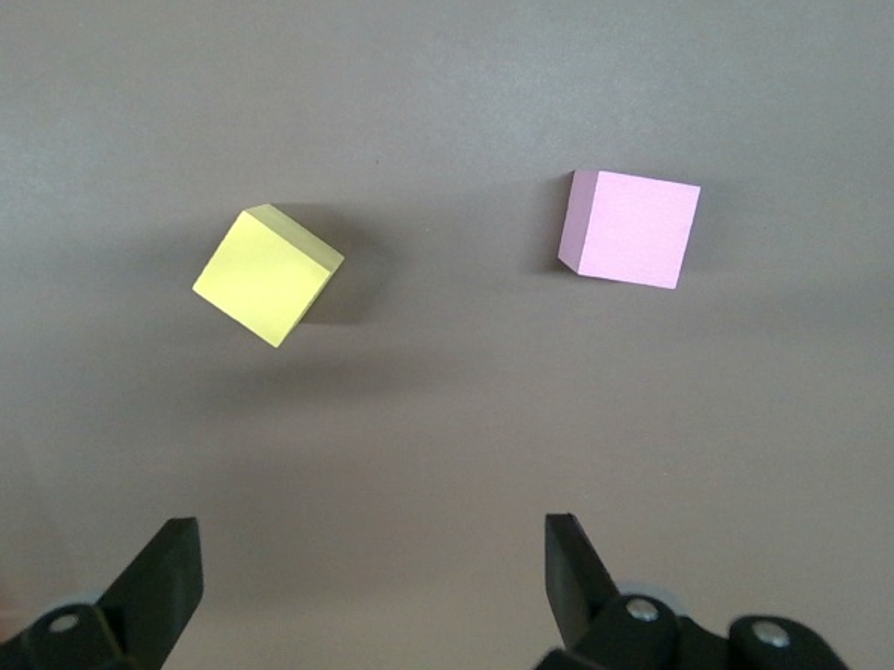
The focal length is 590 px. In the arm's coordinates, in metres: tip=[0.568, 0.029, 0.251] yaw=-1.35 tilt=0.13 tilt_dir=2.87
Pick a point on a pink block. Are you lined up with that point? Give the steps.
Pink block: at (627, 223)
Spot straight below the gripper: (416, 310)
Offset right in the image ≈ 0.123 m
Offset up in the image ≈ 0.066 m
Image right, in the arm's axes = (cos(yaw), sin(yaw)) = (cos(-1.35), sin(-1.35)) = (0.219, -0.976)
Image up, in the arm's axes = (-sin(yaw), cos(yaw)) = (0.976, 0.219)
Move = offset right × image right + offset up × image up = 0.123 × (0.219, -0.976) + 0.066 × (0.976, 0.219) = (0.091, -0.106) m
Target = tip + move = (0.568, 0.029) + (0.091, -0.106) = (0.659, -0.077) m
Distance to move = √(0.091² + (-0.106)²) = 0.140 m
Lined up (within 0.02 m)? 0.140 ≥ 0.02, so no
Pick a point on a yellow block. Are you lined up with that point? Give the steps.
Yellow block: at (270, 268)
Spot straight below the gripper: (416, 310)
Offset right in the image ≈ -0.084 m
Offset up in the image ≈ 0.041 m
Image right, in the arm's axes = (cos(yaw), sin(yaw)) = (cos(-1.35), sin(-1.35)) = (0.219, -0.976)
Image up, in the arm's axes = (-sin(yaw), cos(yaw)) = (0.976, 0.219)
Move = offset right × image right + offset up × image up = -0.084 × (0.219, -0.976) + 0.041 × (0.976, 0.219) = (0.022, 0.091) m
Target = tip + move = (0.568, 0.029) + (0.022, 0.091) = (0.590, 0.120) m
Distance to move = √(0.022² + 0.091²) = 0.094 m
Lined up (within 0.02 m)? 0.094 ≥ 0.02, so no
